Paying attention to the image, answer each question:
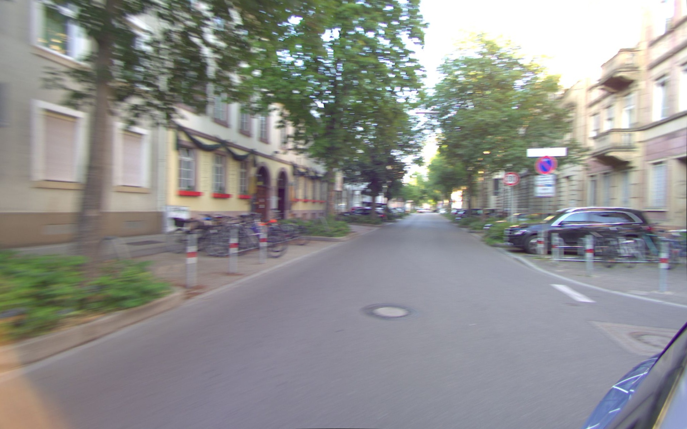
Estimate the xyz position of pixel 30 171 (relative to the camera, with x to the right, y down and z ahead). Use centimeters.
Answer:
(-820, -99, 946)

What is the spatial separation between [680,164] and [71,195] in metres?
21.7

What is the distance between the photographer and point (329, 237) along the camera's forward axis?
620 inches

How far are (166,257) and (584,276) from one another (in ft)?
34.4

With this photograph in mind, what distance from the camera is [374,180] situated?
2915 cm

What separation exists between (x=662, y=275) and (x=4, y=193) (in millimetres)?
16091

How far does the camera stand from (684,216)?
13.9m

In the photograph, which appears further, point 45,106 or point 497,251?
point 497,251

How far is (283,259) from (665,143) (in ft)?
53.7

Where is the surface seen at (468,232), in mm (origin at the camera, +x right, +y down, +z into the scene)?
(8708, 1406, 23813)

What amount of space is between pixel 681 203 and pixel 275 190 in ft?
68.2

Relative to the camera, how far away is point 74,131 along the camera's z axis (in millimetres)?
10759

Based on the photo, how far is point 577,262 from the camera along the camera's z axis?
33.7 ft

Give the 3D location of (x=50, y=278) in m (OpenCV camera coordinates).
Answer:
(-3.36, 0.77, 4.13)

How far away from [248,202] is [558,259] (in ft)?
52.1

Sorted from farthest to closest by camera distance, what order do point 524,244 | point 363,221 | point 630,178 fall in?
point 363,221 > point 630,178 > point 524,244

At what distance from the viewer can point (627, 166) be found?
1751 centimetres

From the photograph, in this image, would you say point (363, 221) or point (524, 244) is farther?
point (363, 221)

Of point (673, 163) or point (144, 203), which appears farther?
point (673, 163)

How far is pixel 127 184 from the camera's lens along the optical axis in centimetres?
1265

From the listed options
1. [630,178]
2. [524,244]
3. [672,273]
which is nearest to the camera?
[672,273]

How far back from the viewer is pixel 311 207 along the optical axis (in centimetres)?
3203

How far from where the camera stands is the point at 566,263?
10.0 metres
